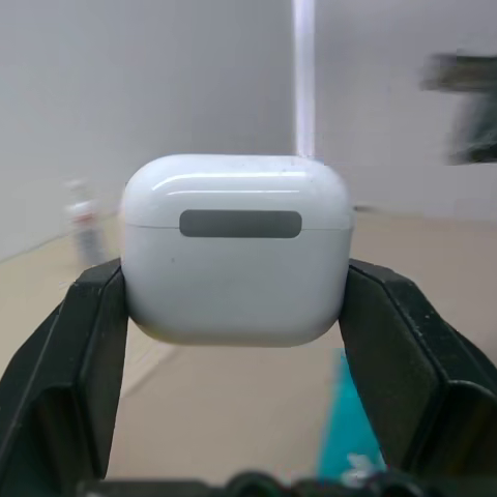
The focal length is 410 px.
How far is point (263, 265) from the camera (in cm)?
8.3
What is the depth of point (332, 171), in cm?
8.3
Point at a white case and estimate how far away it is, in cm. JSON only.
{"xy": [225, 268], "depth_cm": 8.3}
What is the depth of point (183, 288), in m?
0.085
